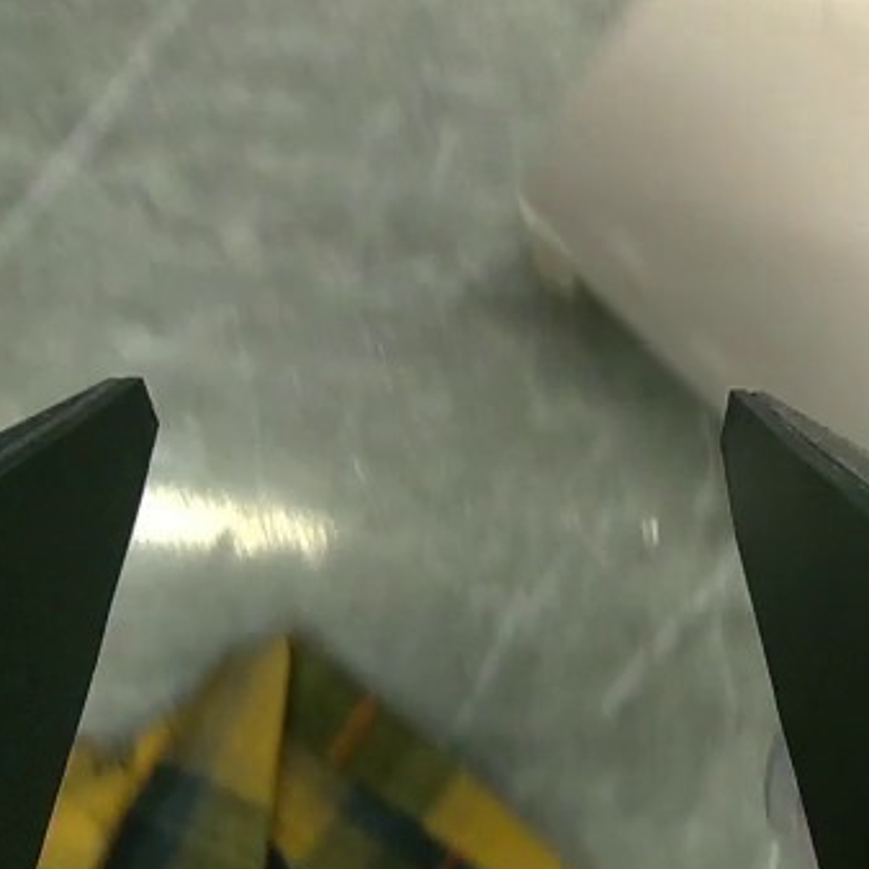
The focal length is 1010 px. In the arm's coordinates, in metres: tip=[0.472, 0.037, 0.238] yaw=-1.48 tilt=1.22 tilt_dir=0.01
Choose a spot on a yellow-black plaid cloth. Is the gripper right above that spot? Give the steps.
Yellow-black plaid cloth: pixel (281, 785)
Where the gripper would land: (330, 536)
Offset right in the image ≈ -0.012 m
Offset up in the image ≈ -0.078 m
Image right, in the arm's axes = (cos(yaw), sin(yaw)) = (cos(-1.48), sin(-1.48)) = (0.091, -0.996)
Image up, in the arm's axes = (-sin(yaw), cos(yaw)) = (0.996, 0.091)
Move = offset right × image right + offset up × image up = -0.012 × (0.091, -0.996) + (-0.078) × (0.996, 0.091) = (-0.079, 0.005) m
Goal = tip + move = (0.472, 0.037) + (-0.079, 0.005) = (0.393, 0.042) m
Distance to move = √((-0.079)² + 0.005²) = 0.079 m
Lined up (within 0.02 m)? 0.079 ≥ 0.02, so no
